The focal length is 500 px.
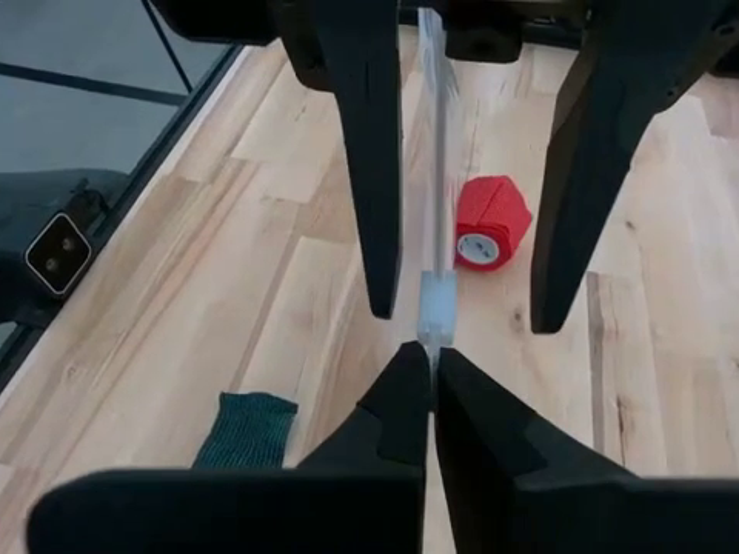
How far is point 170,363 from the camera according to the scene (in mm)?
325

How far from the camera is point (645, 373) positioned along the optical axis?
0.326 m

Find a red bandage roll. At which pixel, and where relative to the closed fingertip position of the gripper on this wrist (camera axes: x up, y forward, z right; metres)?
[490, 223], offset (0.055, 0.224, 0.067)

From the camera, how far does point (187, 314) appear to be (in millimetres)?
347

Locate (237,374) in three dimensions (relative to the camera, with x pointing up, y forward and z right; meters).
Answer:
(-0.063, 0.322, -0.084)

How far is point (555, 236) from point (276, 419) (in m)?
0.241

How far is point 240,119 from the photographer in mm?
474

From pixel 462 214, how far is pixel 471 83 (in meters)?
0.237

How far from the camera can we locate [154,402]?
31.0cm

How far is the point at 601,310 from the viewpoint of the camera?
35.5cm

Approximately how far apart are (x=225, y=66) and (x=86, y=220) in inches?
9.66

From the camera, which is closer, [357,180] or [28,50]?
[357,180]

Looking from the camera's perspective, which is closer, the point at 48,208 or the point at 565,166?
the point at 565,166

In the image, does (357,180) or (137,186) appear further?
(137,186)

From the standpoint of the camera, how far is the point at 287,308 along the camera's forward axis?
0.352 metres

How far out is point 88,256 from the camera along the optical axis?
0.360 m

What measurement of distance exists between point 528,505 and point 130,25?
2561 millimetres

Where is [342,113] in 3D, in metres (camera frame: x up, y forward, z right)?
(0.033, 0.101, -0.005)
